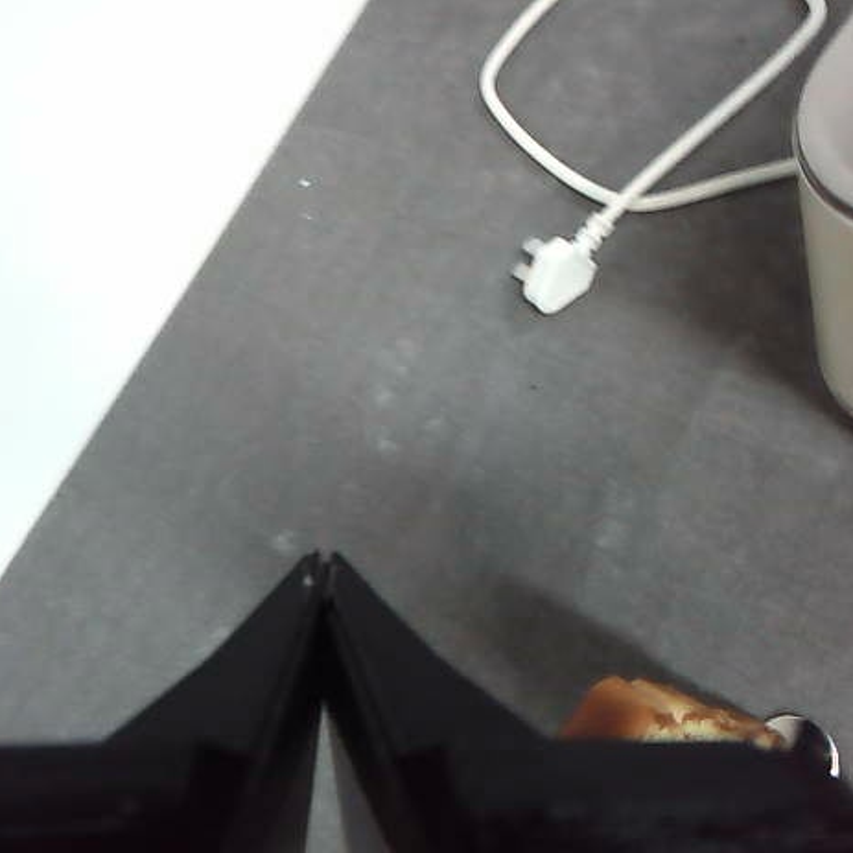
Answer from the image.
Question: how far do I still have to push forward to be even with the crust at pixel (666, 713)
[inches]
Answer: 4 in more.

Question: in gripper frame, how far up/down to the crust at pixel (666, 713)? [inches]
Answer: The gripper should go 4 in down.

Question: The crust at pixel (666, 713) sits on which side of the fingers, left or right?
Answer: I'd say right.

